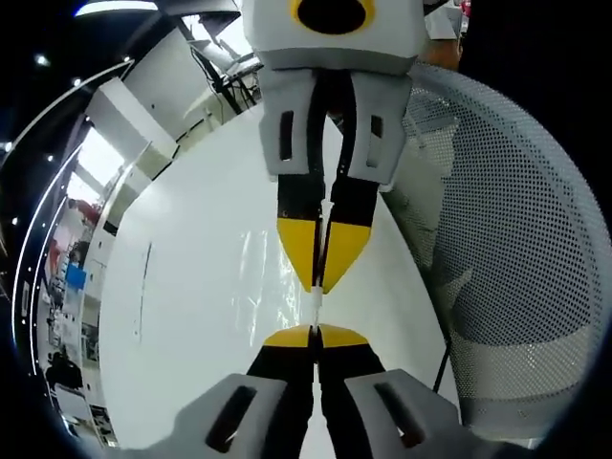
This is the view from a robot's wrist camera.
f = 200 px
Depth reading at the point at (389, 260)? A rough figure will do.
Around 217 mm.
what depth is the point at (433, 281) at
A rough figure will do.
Around 198 mm.
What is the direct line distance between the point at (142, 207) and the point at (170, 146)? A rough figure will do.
Around 3608 mm.
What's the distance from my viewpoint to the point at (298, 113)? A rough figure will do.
Around 98 mm.
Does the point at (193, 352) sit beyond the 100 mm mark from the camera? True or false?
True.
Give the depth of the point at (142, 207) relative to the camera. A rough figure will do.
Around 665 mm.
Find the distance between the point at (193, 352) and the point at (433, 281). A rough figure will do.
Around 364 mm.
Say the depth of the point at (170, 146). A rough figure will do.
Around 3127 mm.
